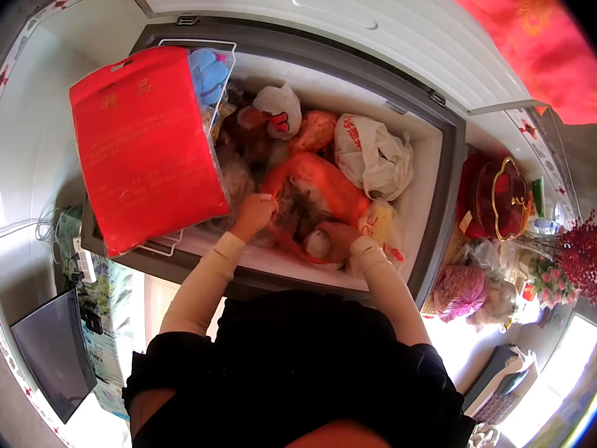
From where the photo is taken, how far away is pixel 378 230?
0.534 m

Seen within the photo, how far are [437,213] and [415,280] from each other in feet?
0.535

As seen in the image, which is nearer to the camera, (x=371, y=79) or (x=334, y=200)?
(x=371, y=79)

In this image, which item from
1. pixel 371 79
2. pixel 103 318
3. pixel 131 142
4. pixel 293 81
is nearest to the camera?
pixel 131 142

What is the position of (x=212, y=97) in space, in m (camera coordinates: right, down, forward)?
(-0.179, -0.268, 0.407)

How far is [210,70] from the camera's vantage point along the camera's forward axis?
1.211 feet

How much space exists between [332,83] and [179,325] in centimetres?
53.9

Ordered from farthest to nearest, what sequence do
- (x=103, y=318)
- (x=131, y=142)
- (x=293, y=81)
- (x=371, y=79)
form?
(x=103, y=318) → (x=293, y=81) → (x=371, y=79) → (x=131, y=142)

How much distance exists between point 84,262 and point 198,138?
810mm

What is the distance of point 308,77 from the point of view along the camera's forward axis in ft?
1.409

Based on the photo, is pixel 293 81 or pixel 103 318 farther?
pixel 103 318

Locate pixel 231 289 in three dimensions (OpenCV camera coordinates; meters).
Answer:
(-0.129, 0.126, 0.417)

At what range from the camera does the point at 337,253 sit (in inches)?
20.10

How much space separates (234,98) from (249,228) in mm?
371

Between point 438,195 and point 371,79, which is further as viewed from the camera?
point 438,195

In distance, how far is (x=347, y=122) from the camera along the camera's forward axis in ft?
1.697

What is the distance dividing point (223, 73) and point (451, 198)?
57.9 cm

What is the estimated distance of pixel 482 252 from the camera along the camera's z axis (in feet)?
1.957

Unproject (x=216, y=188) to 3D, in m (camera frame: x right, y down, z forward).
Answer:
(-0.155, -0.068, 0.413)

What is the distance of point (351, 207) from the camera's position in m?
0.547

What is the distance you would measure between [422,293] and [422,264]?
0.234ft

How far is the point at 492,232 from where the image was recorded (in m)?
0.537

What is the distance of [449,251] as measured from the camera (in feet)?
2.216
